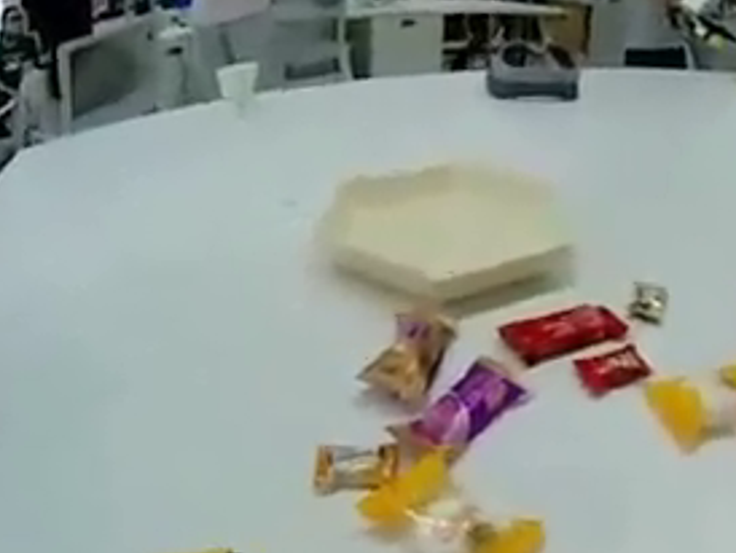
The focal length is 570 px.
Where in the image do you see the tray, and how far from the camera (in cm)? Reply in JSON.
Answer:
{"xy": [449, 229], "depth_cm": 50.0}

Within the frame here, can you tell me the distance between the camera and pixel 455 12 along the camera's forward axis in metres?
2.739

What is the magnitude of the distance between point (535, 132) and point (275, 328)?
52.4 centimetres

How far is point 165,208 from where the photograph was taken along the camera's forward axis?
615 mm

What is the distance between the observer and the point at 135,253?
0.523 metres

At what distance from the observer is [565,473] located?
10.47 inches

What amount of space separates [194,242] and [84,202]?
0.830ft

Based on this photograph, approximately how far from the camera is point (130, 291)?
1.527 feet

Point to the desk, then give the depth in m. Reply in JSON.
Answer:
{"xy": [81, 382], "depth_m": 0.368}

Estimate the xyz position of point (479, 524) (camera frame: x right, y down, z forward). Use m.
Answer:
(0.043, 0.107, 0.226)

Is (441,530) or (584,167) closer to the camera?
(441,530)

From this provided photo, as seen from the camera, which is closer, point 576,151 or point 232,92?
point 576,151

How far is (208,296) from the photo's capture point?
1.470 feet

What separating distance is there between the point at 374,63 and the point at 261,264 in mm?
2537

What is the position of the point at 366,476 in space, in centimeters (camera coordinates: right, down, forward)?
(-0.5, 9.8, 27.3)

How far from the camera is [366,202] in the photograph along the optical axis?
533 millimetres

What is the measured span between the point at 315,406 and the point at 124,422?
12.7cm

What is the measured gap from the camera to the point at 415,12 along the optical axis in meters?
2.697

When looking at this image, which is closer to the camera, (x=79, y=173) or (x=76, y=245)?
(x=76, y=245)
